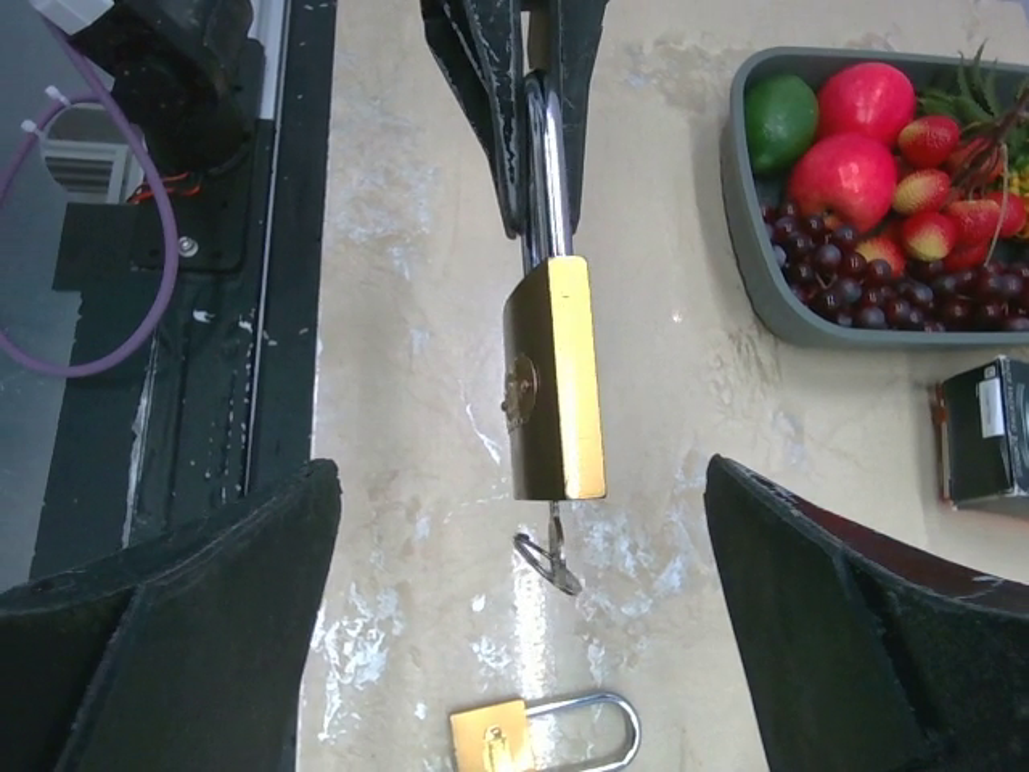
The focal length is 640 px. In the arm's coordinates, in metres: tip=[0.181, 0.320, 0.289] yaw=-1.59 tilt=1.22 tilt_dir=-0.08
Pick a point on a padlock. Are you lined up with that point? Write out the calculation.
Padlock: pixel (491, 735)
Where the gripper would land if it went straight down: (521, 471)
Error right in the picture ~ 0.026 m, after correcting for the viewing angle (in raw pixels, the point is left of the landing spot)
Error up in the picture ~ -0.098 m
Picture right, in the arm's axes = (cos(yaw), sin(yaw)) = (cos(-1.59), sin(-1.59)) = (-0.019, -1.000)
Picture up, in the arm's axes = (-sin(yaw), cos(yaw)) = (1.000, -0.019)
Move = error right * picture right + error up * picture up = 0.026 * (-0.019, -1.000) + (-0.098) * (1.000, -0.019) = (-0.098, -0.024) m
Target = tip + move = (0.181, 0.320) + (-0.098, -0.024) = (0.083, 0.296) m
Length of the move = sqrt((-0.098)**2 + (-0.024)**2) = 0.101 m
Lined up (within 0.02 m)? 0.101 >= 0.02, so no
